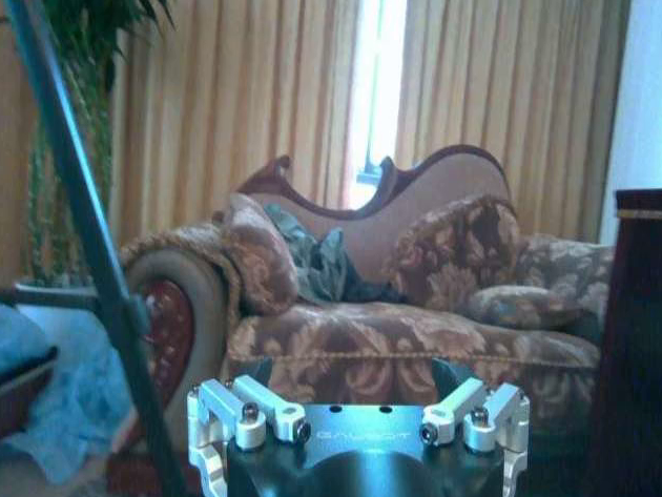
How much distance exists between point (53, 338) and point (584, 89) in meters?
3.68

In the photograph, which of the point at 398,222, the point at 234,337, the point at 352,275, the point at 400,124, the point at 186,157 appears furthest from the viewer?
the point at 400,124

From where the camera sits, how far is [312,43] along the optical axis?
2.31 metres

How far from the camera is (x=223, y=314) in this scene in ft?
3.21

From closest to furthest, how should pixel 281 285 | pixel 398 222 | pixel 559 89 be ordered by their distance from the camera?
pixel 281 285 < pixel 398 222 < pixel 559 89

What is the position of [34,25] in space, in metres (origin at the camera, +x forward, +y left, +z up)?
(0.349, 0.298, 0.168)

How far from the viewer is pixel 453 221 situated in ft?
5.63

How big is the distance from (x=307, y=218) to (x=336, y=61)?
1.00m

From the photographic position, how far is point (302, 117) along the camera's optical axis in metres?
2.31

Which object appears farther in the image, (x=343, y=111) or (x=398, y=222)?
(x=343, y=111)

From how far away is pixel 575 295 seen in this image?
1.34m

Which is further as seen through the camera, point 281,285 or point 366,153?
point 366,153

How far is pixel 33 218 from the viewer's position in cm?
148.1

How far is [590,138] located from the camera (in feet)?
9.35

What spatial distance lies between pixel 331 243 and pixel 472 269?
28.74 inches

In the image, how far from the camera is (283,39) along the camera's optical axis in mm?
2278

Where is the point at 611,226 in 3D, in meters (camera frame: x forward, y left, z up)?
(2.371, -1.980, 0.117)

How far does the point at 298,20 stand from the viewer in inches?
90.20

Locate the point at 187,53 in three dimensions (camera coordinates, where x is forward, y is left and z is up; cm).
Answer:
(217.7, 90.7, 92.8)

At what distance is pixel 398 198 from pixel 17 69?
2230 millimetres

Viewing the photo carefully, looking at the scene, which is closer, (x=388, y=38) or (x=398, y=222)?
(x=398, y=222)

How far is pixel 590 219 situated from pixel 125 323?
11.844 feet

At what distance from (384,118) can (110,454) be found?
7.299 ft
